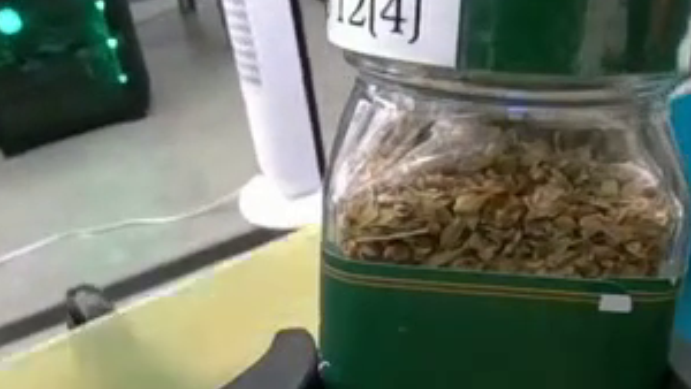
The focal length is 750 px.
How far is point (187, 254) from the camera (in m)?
1.790
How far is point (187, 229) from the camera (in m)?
1.872
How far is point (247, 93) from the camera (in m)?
1.701
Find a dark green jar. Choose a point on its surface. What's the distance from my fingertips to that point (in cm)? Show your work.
Where the fingertips would meet: pixel (475, 369), depth ≈ 11.0 cm
Dark green jar: pixel (519, 33), depth ≈ 7.3 cm
Forward = object depth - fingertip depth = 7.3 - 11.0 = -3.7 cm
Right of the fingertips ≈ 0.1 cm
Down from the fingertips ≈ -3.9 cm
Straight-line distance = √(forward² + right² + down²) = √((-3.7)² + 0.1² + (-3.9)²) = 5.4 cm
